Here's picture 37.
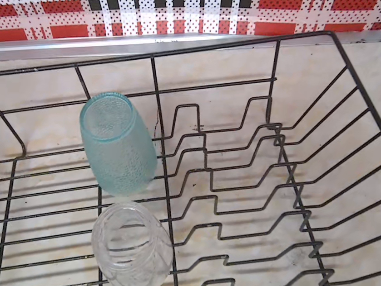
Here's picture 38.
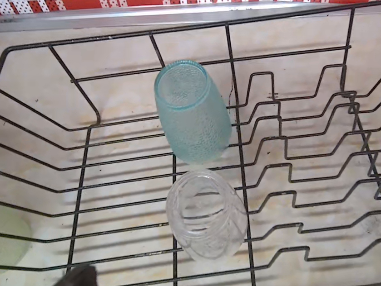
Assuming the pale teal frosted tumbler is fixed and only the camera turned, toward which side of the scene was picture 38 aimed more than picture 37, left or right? left
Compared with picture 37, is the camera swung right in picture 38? no
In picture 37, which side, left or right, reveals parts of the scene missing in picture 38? right
